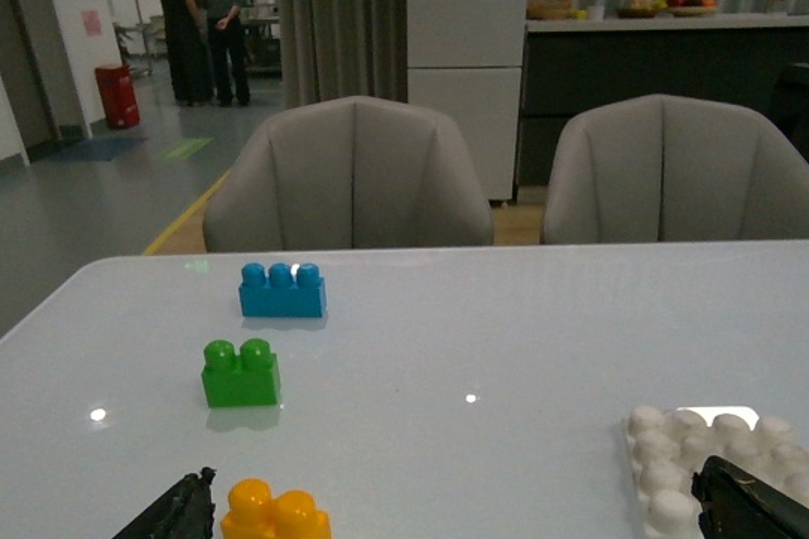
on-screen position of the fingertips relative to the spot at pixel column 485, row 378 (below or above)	below
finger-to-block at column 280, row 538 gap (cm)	29.7
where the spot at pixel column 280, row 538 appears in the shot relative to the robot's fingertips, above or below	below
